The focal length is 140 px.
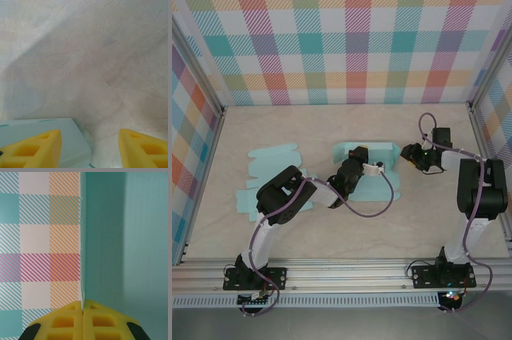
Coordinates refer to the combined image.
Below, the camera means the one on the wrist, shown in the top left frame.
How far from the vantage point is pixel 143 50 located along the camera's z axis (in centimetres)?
9.7

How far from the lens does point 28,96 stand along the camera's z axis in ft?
0.74

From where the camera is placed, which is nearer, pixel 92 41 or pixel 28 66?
pixel 92 41

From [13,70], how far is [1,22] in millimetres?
107

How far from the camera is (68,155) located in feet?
0.38

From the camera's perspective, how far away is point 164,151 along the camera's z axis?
0.209ft

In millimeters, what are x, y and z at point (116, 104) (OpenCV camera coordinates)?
(27, 17, 116)

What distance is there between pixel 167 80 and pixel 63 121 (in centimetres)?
10.5

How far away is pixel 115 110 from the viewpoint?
0.12m

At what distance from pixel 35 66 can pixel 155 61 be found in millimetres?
162

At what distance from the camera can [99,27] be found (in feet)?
0.40

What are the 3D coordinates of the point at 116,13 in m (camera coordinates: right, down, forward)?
(0.026, -0.056, 0.109)

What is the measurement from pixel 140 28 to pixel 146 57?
2.1 cm

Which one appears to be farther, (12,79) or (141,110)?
(12,79)

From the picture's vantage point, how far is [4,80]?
0.29 meters

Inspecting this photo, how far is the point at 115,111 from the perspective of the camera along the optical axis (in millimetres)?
117

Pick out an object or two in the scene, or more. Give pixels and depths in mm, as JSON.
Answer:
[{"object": "box", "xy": [29, 131], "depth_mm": 120}]

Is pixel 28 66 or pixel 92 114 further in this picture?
pixel 28 66
